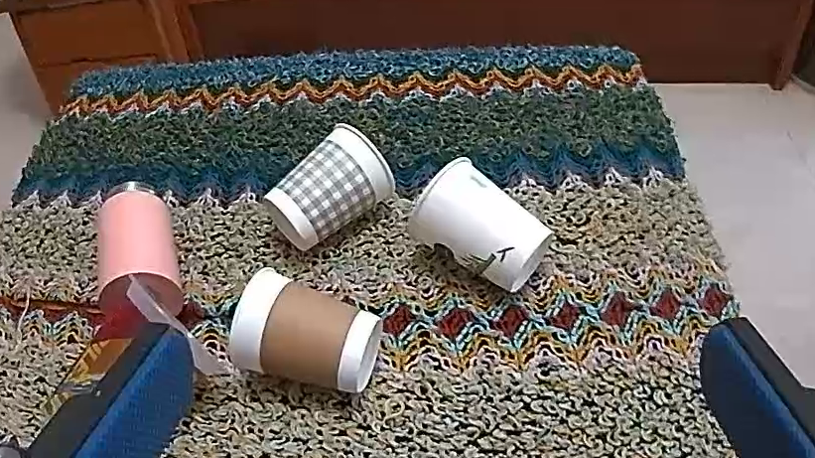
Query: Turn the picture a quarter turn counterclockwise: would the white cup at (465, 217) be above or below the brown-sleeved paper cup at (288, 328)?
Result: Above
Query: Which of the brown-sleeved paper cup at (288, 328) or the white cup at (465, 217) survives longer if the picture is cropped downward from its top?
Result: The brown-sleeved paper cup
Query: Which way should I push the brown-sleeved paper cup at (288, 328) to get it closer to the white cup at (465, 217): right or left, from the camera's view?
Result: Right
